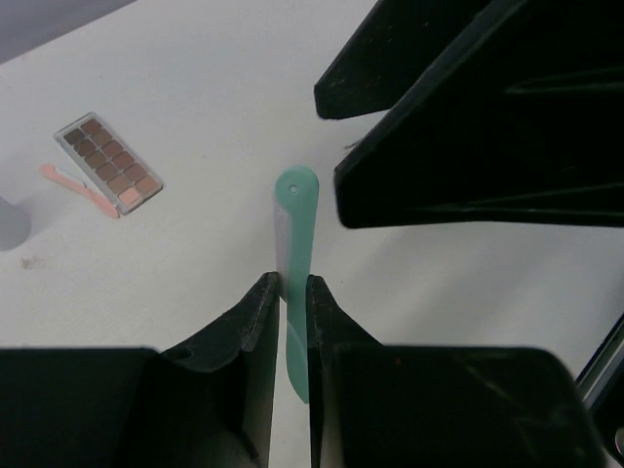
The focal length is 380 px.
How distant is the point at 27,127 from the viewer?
426 millimetres

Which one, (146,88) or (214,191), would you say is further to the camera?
(146,88)

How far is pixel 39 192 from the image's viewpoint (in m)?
0.396

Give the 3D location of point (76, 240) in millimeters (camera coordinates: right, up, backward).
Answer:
(-232, 0, -378)

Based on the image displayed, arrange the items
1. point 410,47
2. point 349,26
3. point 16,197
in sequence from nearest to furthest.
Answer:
point 410,47 < point 16,197 < point 349,26

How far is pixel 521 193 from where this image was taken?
0.069 m

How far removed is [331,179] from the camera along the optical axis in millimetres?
424

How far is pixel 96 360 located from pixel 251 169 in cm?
40.3

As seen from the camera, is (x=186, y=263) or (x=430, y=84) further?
(x=186, y=263)

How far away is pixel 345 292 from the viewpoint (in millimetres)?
376

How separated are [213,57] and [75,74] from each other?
6.59 inches

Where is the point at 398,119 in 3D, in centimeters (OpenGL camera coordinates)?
(1.5, 2.1, -6.5)

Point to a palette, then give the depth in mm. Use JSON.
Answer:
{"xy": [107, 164], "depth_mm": 410}

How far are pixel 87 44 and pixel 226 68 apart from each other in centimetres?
18.2

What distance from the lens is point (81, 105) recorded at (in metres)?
0.443

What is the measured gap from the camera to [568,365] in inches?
14.32

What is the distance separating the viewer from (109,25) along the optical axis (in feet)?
1.624

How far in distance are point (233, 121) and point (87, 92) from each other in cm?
18.0

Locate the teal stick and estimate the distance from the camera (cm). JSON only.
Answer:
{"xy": [295, 209], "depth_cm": 13.1}
